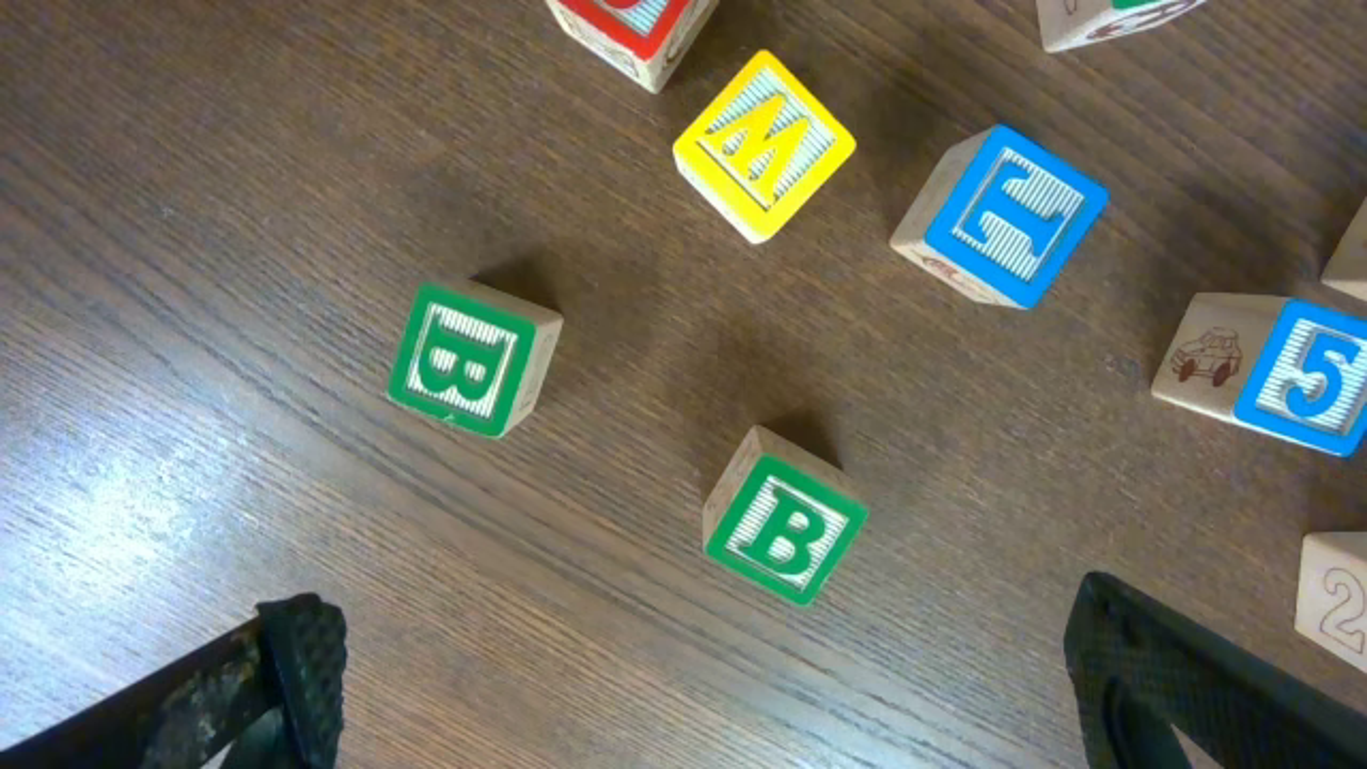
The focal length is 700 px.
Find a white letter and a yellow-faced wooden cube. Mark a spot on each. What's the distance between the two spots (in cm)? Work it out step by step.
White letter: pixel (1000, 214), depth ≈ 15.2 cm
Yellow-faced wooden cube: pixel (763, 146), depth ≈ 15.3 cm
Difference across the image ≈ 5.4 cm
Depth difference = 15.3 − 15.2 = 0.1 cm
Straight-line distance = √(difference across the image² + depth difference²) = √(5.4² + 0.1²) = 5.4 cm
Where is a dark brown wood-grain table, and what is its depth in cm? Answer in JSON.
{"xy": [193, 255], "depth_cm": 19.4}
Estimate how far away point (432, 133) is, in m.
0.19
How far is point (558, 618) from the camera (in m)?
0.21
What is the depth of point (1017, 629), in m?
0.20
